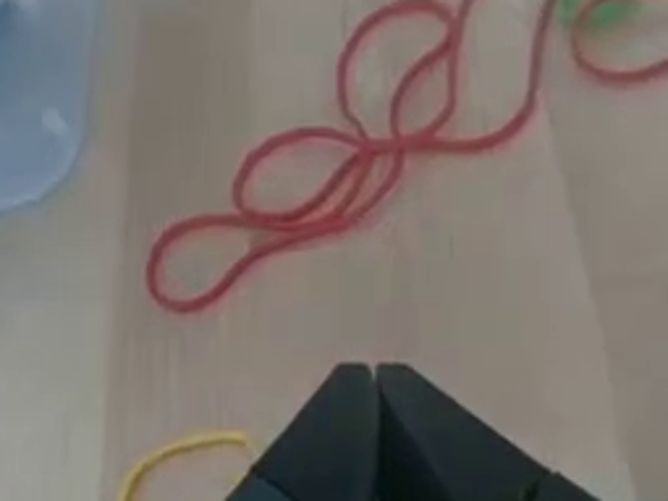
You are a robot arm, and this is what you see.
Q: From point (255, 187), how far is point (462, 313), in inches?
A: About 3.2 in.
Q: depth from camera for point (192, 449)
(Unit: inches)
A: The camera is 9.2 in from point (192, 449).
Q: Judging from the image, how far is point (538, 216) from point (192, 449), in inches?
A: Looks like 4.5 in.
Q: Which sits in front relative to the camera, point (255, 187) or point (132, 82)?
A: point (255, 187)
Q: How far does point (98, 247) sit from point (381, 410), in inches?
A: Somewhere around 8.1 in.
